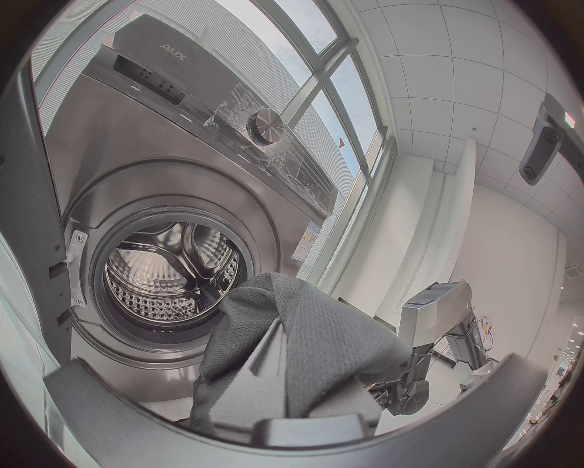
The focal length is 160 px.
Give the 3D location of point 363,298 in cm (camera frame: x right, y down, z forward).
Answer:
(108.8, 97.1, 216.6)

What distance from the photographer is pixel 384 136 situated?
2120mm

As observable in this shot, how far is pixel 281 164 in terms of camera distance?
0.273 meters

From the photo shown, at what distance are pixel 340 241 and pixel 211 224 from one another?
210.3cm

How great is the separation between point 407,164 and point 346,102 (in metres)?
1.721

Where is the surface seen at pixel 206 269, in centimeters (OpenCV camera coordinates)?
(-34.0, 14.3, 57.5)

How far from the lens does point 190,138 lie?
6.61 inches

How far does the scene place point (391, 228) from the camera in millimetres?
2215

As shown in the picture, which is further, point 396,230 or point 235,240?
point 396,230

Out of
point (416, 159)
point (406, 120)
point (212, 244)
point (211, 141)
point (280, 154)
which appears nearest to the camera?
point (211, 141)

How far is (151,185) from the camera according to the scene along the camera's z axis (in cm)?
16.5

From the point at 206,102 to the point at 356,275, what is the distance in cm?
256.0

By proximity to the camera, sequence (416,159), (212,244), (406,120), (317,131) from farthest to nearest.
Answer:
(416,159) > (406,120) > (317,131) > (212,244)

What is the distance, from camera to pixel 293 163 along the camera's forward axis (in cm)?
29.5

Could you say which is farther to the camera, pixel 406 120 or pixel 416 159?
pixel 416 159

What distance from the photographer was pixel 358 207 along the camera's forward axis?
223.5 centimetres

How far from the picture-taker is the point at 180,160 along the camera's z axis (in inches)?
6.80

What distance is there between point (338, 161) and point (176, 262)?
1824mm

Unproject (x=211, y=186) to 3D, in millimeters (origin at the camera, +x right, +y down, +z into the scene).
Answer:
(-125, -74, 224)

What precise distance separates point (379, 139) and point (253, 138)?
280.4 centimetres

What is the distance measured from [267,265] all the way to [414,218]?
262.1 centimetres

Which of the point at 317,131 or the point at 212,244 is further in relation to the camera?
the point at 317,131

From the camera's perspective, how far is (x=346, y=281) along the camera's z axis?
237.4cm
